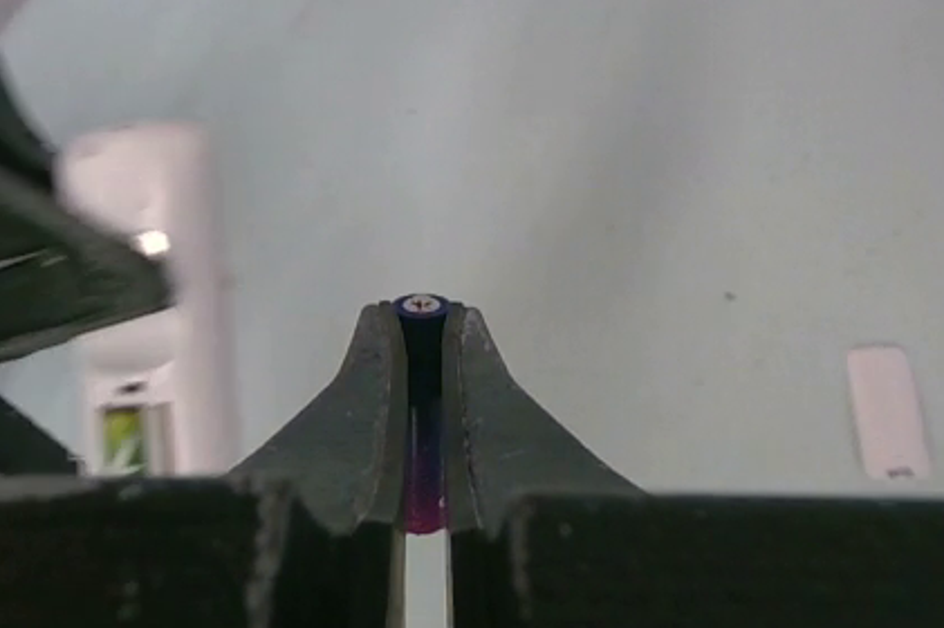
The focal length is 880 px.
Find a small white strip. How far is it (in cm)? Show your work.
Location: (882, 382)
Edges: (875, 345), (899, 477)
Size in pixels = √((899 - 875)² + (477 - 345)²) = 134 px
Physical size ≈ 5.9 cm
Distance = focal length · physical size / size in pixels = 880 · 5.9 / 134 = 38.7 cm
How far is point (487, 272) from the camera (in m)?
0.476
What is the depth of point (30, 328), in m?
0.229
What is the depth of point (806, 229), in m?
0.436
